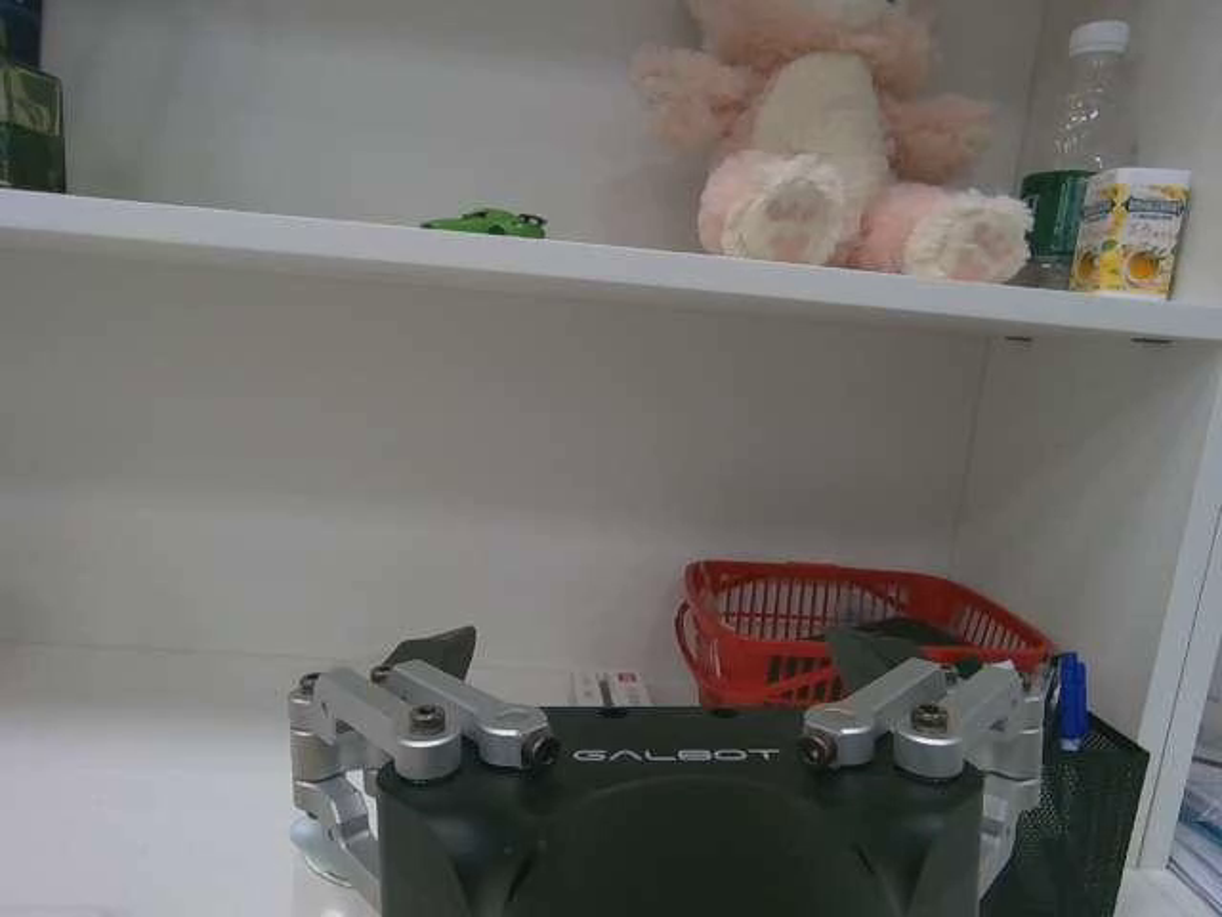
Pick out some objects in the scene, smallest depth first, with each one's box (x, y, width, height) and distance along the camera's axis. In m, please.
black mesh pen holder: [981, 716, 168, 201], 0.404 m
blue pen: [1060, 653, 28, 98], 0.440 m
yellow white carton: [1071, 168, 120, 132], 0.443 m
green toy car: [422, 208, 124, 31], 0.451 m
clear plastic bottle: [1016, 21, 120, 267], 0.485 m
pink teddy bear: [634, 0, 397, 281], 0.489 m
white small box: [573, 671, 78, 36], 0.605 m
red plastic basket: [676, 562, 376, 145], 0.665 m

